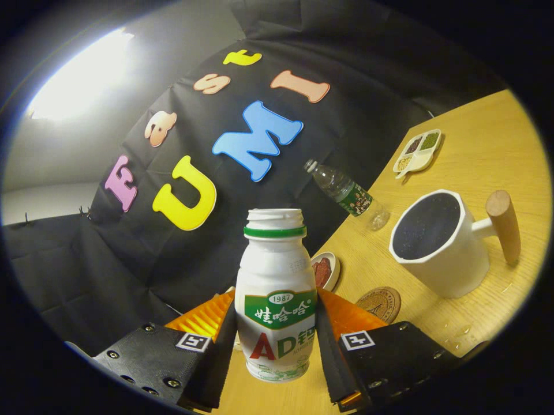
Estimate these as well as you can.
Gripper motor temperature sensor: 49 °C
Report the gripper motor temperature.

The gripper motor temperature is 49 °C.

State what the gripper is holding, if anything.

The gripper is holding a small white bottle with a green and white label.

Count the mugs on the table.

One mug.

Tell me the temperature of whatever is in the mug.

Can't tell from the photo.

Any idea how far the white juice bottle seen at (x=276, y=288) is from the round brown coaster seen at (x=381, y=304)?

About 207 millimeters.

